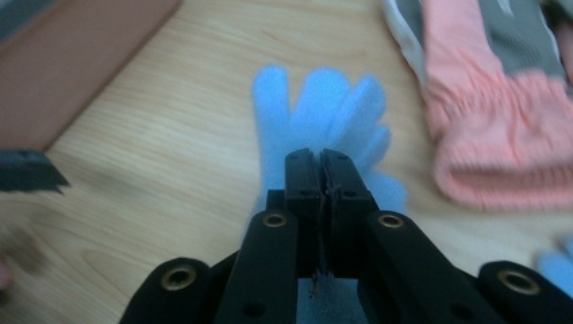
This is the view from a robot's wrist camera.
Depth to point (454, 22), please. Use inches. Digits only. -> 7.1
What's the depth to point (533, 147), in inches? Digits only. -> 5.5
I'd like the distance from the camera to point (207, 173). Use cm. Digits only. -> 20.4
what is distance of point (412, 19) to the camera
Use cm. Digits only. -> 21.7
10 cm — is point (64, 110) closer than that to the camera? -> no
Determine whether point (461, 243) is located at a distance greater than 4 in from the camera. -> yes
